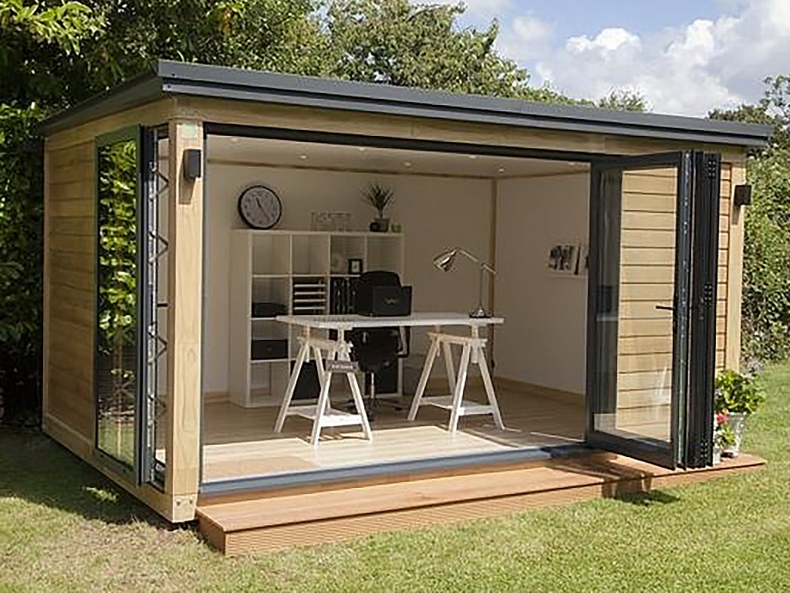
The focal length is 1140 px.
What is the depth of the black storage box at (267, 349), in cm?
907.0
